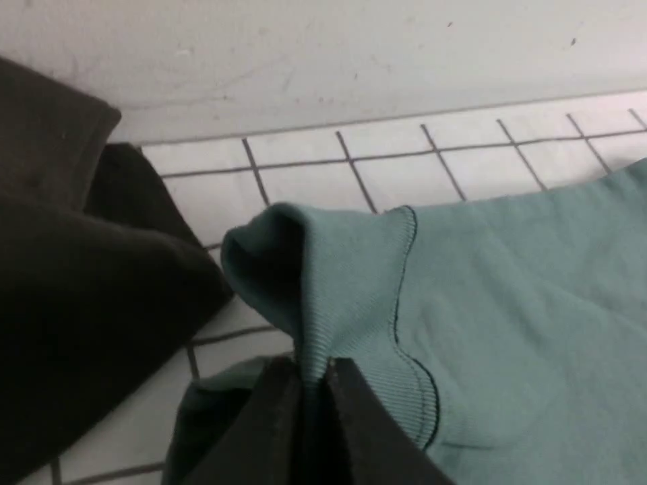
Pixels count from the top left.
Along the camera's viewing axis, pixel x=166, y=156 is 27.0 centimetres out.
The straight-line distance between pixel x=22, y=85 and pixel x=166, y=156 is 7.5 centimetres.
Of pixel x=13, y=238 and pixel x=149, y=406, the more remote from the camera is pixel x=149, y=406.
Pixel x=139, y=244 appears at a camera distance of 18.9 centimetres.
